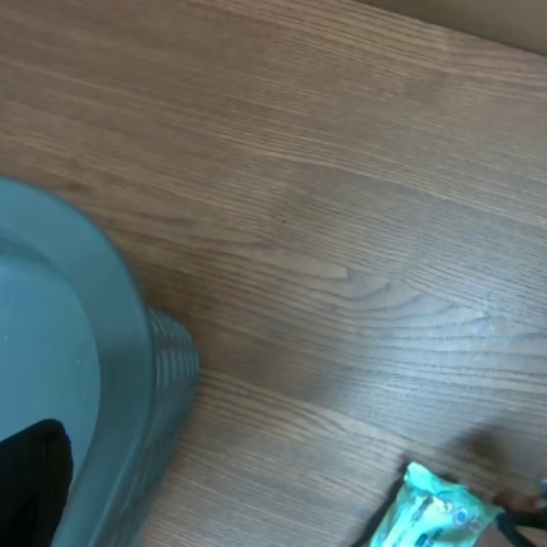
(1) how far r the fingers from the teal packet
No need to be exact.
Solution: around 34 centimetres
